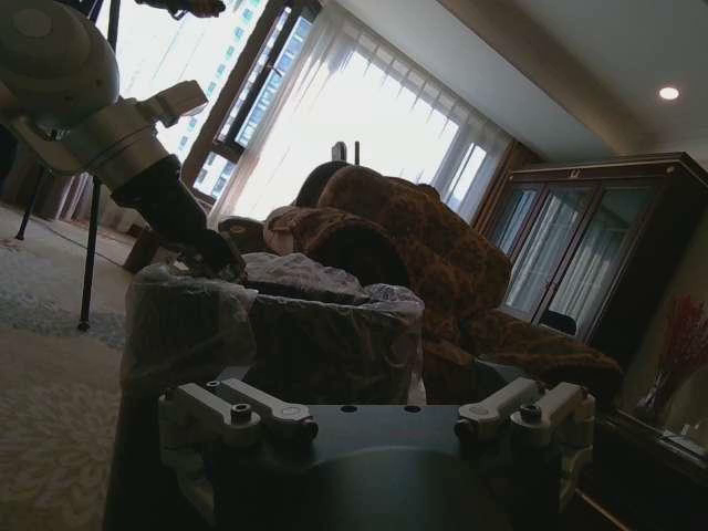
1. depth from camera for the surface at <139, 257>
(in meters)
2.31 metres
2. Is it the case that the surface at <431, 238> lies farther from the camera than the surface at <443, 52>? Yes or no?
No
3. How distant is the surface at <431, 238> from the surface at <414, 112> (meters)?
2.28 metres
